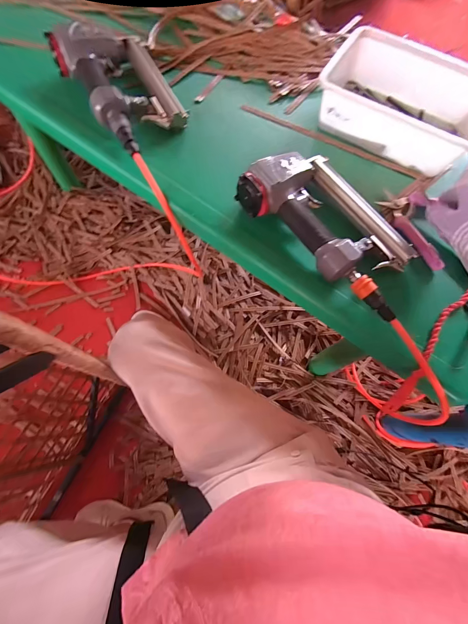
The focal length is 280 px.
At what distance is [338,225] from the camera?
1.389 feet

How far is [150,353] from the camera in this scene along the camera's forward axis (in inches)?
14.72

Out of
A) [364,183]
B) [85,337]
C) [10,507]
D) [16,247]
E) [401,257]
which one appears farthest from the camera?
[16,247]

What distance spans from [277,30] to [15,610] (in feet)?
3.452

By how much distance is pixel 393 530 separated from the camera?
0.516 feet

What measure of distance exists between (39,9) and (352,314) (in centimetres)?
86.1

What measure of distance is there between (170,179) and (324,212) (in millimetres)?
245

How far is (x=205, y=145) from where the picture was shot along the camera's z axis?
473mm

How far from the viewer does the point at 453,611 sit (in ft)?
0.413

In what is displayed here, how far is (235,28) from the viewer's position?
58.9 centimetres

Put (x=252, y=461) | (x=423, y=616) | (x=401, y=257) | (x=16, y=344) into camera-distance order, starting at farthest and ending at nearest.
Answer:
1. (x=401, y=257)
2. (x=252, y=461)
3. (x=16, y=344)
4. (x=423, y=616)

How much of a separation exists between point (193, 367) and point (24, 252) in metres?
0.867

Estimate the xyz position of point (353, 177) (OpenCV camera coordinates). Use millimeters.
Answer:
(206, -232, 478)

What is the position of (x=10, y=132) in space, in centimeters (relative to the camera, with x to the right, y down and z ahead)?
(-86.2, -69.2, 106.4)

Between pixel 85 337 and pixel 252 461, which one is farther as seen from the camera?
pixel 85 337

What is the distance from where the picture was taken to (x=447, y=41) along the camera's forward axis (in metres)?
1.605

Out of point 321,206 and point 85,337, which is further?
point 85,337

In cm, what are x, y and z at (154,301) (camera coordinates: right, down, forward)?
(-25.2, -3.5, 87.8)

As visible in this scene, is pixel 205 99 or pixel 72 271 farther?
pixel 72 271

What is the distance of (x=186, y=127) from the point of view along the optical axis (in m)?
0.473

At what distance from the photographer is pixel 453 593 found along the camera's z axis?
0.428 ft

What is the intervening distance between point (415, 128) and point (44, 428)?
851 millimetres

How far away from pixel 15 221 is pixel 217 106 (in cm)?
83.7
